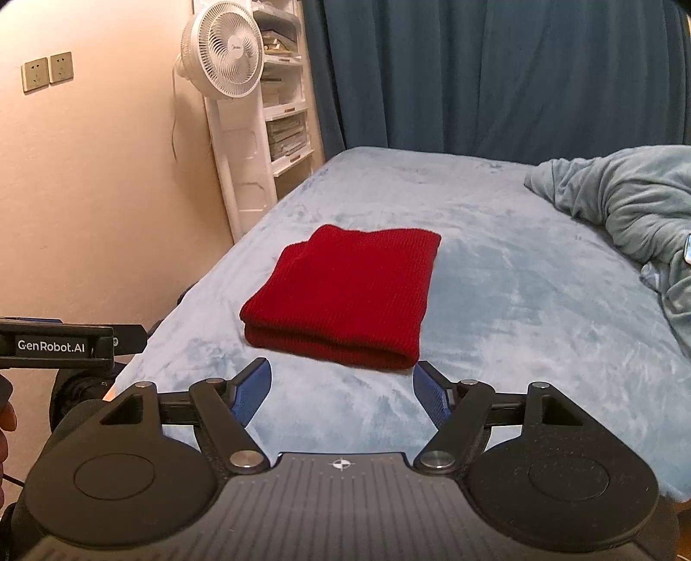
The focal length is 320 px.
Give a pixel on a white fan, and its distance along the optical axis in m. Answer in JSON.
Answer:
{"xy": [225, 52], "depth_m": 0.715}

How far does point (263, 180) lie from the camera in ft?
4.056

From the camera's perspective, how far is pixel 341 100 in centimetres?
138.6

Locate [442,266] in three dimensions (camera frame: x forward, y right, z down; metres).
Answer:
(0.636, 0.200, -0.050)

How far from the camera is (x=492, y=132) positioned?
128.1cm

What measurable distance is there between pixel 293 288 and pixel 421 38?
1373mm

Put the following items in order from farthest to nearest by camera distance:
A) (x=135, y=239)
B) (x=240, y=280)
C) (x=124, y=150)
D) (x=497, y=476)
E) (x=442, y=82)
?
(x=442, y=82), (x=135, y=239), (x=124, y=150), (x=240, y=280), (x=497, y=476)

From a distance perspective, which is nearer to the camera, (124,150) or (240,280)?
(240,280)

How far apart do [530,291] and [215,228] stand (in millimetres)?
1226

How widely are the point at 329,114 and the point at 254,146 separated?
1.683 ft

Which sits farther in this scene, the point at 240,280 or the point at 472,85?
the point at 472,85

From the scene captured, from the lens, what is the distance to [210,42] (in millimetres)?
645

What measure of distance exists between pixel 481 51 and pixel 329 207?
1.114 meters

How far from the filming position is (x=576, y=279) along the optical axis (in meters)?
0.567

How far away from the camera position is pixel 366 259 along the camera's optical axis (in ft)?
1.708

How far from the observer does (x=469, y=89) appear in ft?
3.994

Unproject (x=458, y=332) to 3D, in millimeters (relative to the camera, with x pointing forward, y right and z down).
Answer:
(485, 180, 65)

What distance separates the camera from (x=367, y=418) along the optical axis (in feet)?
1.199
